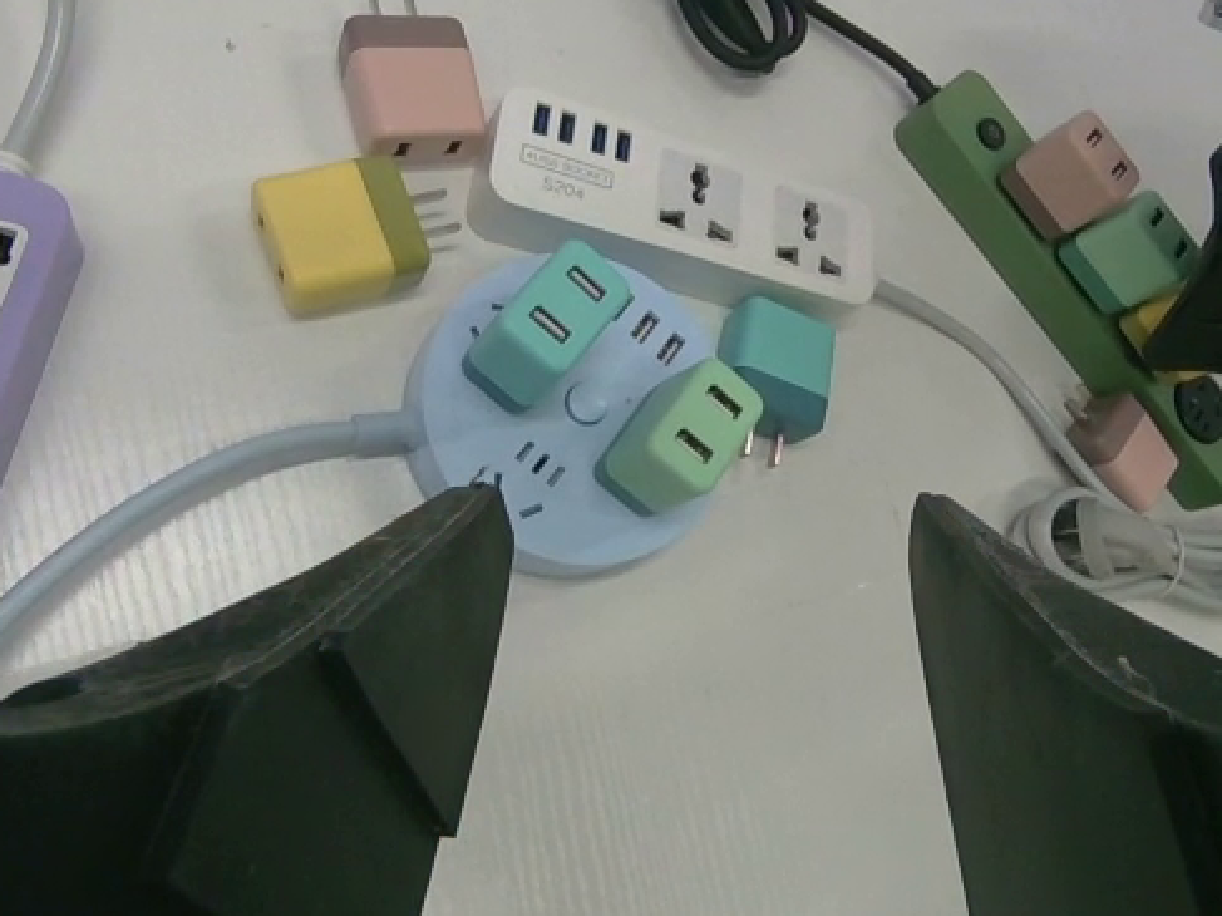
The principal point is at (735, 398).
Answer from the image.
Query: Give the yellow plug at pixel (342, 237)'s coordinates in the camera frame, in m, with axes x forward, y left, z up.
Result: (0.305, 0.123, 0.050)
Query: What translation vector, in m, points from the camera to the socket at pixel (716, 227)? Axes: x forward, y left, z up.
Result: (0.369, 0.007, 0.064)
Query: Estimate where the green power strip is relative to the camera in 3D, returning x, y, z in m with axes x forward, y left, z up.
Result: (0.448, -0.103, 0.118)
